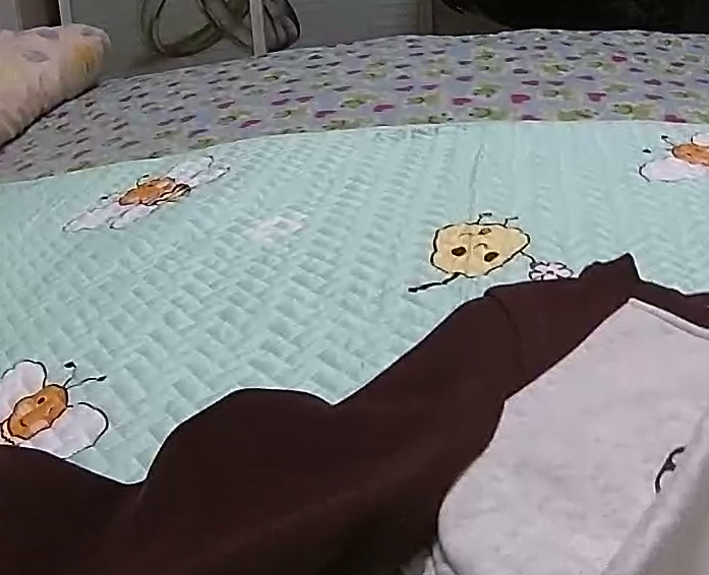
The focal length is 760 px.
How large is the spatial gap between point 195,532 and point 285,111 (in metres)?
0.851

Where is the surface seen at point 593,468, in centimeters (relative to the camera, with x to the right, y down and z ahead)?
(9.8, 7.4, 29.8)

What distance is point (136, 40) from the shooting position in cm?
250.5

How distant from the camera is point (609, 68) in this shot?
3.712ft

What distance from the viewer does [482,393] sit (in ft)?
1.150

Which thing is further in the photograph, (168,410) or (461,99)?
(461,99)

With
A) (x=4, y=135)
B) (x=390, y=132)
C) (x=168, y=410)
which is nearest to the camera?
(x=168, y=410)

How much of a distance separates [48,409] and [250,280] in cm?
17.8

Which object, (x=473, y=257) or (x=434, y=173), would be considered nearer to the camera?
(x=473, y=257)

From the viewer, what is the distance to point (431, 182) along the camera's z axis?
27.65 inches

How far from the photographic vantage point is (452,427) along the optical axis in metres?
0.327

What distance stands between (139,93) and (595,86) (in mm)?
874

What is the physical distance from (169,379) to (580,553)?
286 mm

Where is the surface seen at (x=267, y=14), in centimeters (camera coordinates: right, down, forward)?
(-32.3, -91.5, 243.7)

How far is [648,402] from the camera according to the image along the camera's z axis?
0.334m

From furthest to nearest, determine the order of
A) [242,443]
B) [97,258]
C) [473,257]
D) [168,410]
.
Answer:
1. [97,258]
2. [473,257]
3. [168,410]
4. [242,443]

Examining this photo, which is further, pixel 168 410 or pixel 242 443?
pixel 168 410

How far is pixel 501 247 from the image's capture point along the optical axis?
1.827ft

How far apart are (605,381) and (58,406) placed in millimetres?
327

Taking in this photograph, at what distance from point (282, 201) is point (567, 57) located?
0.738 metres

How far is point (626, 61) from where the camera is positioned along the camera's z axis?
1.192 meters

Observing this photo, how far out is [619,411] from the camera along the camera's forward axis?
0.331 metres

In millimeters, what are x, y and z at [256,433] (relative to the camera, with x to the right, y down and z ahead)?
(-45, 65, 346)
